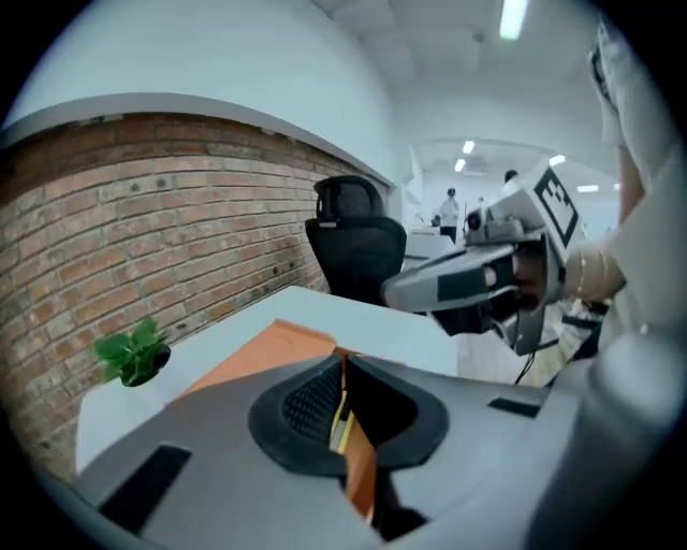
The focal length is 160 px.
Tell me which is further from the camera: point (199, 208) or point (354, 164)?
point (354, 164)

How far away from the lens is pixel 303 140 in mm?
689

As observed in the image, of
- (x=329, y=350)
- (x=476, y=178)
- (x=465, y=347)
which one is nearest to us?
(x=329, y=350)

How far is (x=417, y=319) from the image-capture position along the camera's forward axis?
0.418 metres

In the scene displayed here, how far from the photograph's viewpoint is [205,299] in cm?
48.2

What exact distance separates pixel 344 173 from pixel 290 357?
132.6 cm

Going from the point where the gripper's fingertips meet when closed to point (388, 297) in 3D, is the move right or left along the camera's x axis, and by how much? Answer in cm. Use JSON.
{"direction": "right", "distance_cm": 2.7}

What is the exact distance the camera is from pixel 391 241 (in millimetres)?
504

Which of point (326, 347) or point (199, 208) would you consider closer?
point (326, 347)

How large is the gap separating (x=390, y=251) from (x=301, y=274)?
1.864ft

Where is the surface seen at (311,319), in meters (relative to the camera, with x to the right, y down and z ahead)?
(-0.093, 0.130, 0.448)

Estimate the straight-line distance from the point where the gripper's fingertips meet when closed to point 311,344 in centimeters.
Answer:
17.7

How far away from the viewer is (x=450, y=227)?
2.634 meters

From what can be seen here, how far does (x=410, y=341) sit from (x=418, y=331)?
0.138ft

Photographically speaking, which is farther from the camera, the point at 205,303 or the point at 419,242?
the point at 419,242

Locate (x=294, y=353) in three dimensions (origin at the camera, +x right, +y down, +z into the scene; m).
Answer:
(-0.080, 0.129, 0.240)

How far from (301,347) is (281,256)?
0.618 m

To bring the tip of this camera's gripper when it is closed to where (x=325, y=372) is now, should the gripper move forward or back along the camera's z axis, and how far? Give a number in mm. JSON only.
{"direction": "back", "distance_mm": 20}

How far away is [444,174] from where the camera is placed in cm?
390.4

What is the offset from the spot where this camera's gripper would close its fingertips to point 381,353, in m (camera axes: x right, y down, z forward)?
(0.071, 0.116, 0.209)

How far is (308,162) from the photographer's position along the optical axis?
0.833m

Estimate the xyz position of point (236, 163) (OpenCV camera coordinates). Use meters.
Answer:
(-0.426, -0.438, 0.498)

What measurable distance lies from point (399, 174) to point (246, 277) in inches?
94.87

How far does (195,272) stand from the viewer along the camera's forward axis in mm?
446

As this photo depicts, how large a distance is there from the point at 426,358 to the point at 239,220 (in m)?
0.757

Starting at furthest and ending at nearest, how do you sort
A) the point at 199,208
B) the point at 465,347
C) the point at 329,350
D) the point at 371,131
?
the point at 371,131 > the point at 465,347 > the point at 199,208 > the point at 329,350

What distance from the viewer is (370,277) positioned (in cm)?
64.3
